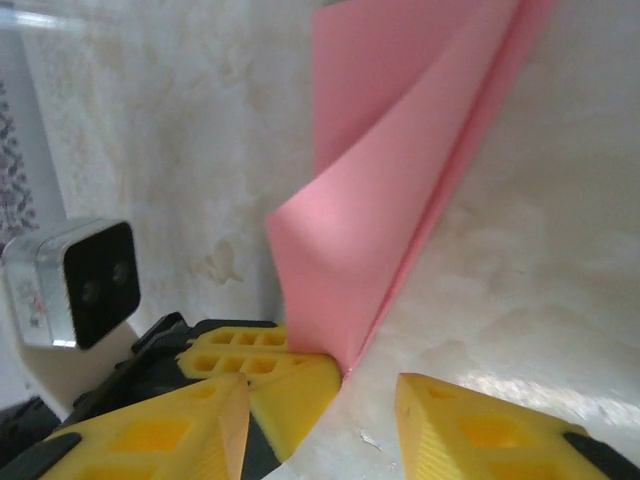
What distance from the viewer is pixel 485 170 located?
0.108 m

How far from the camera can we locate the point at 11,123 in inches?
25.28

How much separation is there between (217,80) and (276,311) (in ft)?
0.407

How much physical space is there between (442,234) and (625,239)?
0.047m

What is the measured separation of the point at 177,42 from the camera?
0.228 metres

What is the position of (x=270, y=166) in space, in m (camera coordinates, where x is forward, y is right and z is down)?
(0.183, -0.023, -0.036)

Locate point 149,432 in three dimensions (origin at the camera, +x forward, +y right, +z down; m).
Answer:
(0.071, -0.031, 0.034)

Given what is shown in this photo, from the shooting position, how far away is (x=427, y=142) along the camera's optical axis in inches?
4.59

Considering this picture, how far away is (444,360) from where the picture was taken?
131mm

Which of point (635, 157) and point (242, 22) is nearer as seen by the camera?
point (635, 157)

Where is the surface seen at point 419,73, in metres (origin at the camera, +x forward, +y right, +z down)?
(0.117, 0.030, -0.051)

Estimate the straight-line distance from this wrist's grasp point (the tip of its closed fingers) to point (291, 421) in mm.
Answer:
62

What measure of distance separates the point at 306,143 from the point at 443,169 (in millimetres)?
64

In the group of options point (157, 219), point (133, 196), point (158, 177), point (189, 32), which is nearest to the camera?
point (189, 32)

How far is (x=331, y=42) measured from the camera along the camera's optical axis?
0.141 m

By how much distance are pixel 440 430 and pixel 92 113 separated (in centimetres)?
44.6

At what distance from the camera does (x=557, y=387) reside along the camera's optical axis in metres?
0.105

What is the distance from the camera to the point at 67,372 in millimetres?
155

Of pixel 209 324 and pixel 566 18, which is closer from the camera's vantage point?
pixel 566 18

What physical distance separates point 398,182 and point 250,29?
0.107m

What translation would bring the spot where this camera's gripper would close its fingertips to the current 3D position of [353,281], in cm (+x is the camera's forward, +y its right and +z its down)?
(4.8, 1.1, -2.2)

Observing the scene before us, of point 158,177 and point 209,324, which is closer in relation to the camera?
point 209,324

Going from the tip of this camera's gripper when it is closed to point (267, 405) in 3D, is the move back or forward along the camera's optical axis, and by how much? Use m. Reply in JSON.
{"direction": "forward", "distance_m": 0.048}

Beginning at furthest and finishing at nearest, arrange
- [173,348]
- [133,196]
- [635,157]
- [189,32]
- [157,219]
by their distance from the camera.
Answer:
[133,196]
[157,219]
[189,32]
[173,348]
[635,157]

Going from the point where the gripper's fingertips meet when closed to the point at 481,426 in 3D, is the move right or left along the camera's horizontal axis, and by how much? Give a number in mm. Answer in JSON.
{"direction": "right", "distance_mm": 29}

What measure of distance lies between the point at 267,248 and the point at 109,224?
7.3 centimetres

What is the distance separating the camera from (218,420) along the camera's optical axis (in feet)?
0.228
